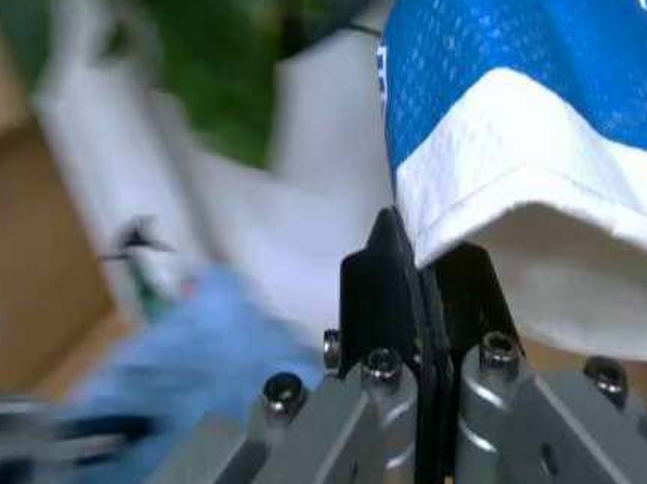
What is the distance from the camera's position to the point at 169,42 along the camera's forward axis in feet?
1.76

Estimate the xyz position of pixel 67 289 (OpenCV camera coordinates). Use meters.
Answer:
(-0.549, 0.077, 1.078)

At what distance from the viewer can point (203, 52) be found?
1.698 feet

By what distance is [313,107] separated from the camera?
62.5 centimetres

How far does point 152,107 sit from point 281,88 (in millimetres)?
507

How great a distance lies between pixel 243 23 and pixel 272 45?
3.0cm

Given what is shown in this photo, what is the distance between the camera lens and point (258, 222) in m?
0.71

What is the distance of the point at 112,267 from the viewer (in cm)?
100.1

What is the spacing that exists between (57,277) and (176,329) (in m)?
0.86

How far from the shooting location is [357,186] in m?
0.70

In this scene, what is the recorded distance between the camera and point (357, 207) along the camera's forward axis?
710mm

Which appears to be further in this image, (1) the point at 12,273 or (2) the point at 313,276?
(1) the point at 12,273

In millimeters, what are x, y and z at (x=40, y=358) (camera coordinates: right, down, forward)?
(-590, 183, 1051)

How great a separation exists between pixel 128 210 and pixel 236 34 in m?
0.62

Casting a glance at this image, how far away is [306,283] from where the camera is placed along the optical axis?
0.74 metres

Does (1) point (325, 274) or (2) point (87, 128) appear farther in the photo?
(2) point (87, 128)

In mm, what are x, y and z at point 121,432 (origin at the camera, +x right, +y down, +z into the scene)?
(-134, 95, 332)

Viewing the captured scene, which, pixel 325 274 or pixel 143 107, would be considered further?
pixel 143 107

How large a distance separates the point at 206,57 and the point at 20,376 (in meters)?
0.79

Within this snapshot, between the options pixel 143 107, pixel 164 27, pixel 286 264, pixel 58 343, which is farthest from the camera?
pixel 58 343

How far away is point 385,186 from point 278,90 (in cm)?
26.4

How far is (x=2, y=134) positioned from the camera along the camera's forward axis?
0.94 meters

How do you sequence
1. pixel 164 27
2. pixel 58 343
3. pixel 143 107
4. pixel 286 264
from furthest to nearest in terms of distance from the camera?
pixel 58 343, pixel 143 107, pixel 286 264, pixel 164 27
